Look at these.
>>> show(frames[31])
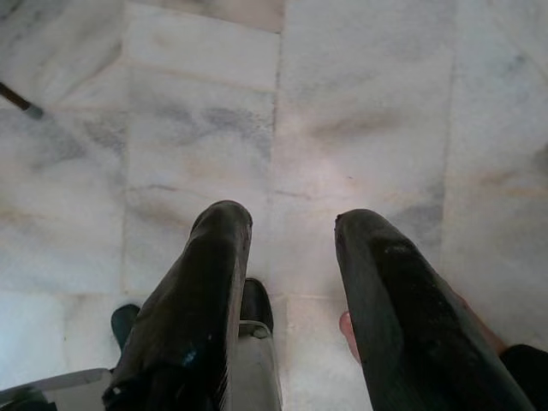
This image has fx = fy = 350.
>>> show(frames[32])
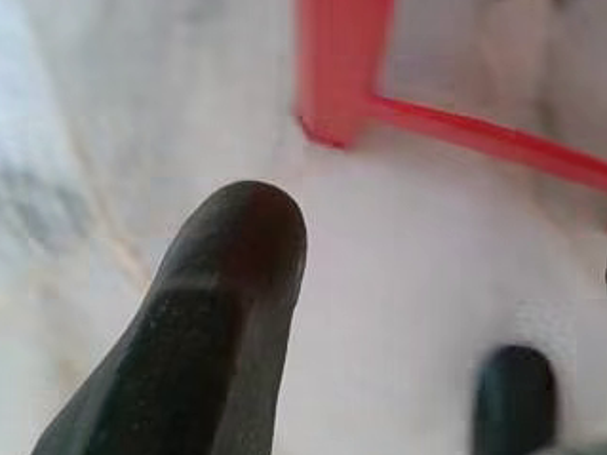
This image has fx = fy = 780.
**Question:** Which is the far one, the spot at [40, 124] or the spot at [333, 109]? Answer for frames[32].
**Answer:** The spot at [40, 124].

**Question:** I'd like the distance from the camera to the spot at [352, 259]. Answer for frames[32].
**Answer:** I'd estimate 64.9 centimeters.

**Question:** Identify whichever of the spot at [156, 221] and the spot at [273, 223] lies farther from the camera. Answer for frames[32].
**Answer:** That would be the spot at [156, 221].

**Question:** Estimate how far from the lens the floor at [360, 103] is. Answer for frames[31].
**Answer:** Roughly 65.8 centimeters from the viewpoint.

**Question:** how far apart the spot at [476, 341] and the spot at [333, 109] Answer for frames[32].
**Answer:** Straight line: 22.9 centimeters.

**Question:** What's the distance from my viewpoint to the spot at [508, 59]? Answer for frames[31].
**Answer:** Somewhere near 65.9 centimeters.

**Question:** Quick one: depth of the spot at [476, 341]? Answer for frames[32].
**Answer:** The spot at [476, 341] sits about 63.3 centimeters away.

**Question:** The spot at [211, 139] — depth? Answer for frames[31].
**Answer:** Looks like 66.5 centimeters.

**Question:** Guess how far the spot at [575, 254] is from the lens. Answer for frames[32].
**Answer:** It's 63.2 centimeters away.

